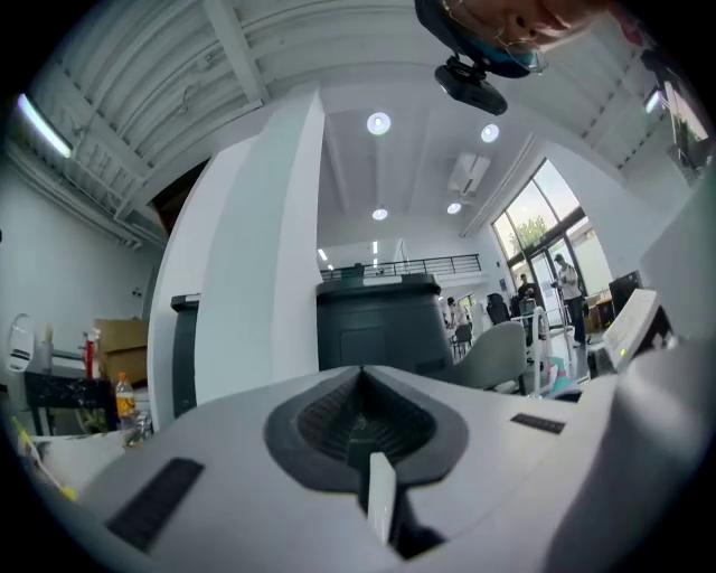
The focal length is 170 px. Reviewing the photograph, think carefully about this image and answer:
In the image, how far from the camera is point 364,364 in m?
0.500

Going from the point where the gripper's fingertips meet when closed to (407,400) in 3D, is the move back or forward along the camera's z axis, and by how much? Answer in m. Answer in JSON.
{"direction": "back", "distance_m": 0.043}

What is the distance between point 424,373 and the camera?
1.611 ft

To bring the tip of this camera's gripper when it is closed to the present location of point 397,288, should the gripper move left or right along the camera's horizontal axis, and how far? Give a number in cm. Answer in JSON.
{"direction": "right", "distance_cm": 12.3}

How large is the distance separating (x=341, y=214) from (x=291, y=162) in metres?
5.939

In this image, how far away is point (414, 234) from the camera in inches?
230.25

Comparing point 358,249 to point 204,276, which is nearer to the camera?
point 204,276

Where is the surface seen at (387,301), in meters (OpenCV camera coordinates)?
(0.099, 0.058, 0.565)

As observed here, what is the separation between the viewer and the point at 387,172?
428.5 centimetres

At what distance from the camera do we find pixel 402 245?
5.832 metres

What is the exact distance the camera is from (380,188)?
15.706 feet

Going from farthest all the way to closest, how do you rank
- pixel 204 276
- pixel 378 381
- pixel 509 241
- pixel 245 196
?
pixel 509 241 > pixel 245 196 > pixel 204 276 > pixel 378 381

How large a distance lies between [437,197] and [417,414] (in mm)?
6352

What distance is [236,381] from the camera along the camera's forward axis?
0.770 ft

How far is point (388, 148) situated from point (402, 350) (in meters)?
4.847

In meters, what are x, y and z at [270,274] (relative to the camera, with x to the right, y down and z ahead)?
(-0.162, -0.018, 0.290)

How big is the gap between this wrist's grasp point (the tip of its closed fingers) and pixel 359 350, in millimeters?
434

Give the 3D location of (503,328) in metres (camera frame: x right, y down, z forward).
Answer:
(0.603, 0.183, 0.560)

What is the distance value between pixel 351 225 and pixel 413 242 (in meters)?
2.308

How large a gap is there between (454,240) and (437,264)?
1.296 meters

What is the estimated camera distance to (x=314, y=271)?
20.91 inches

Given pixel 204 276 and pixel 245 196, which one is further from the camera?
pixel 245 196

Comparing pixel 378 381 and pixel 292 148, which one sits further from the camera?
pixel 292 148

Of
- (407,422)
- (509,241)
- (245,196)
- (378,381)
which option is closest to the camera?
(407,422)

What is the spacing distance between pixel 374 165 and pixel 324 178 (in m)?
1.457

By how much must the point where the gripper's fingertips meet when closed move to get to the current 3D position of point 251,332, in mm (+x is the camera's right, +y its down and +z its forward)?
(-195, 31, 150)

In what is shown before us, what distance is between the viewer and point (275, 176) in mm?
377
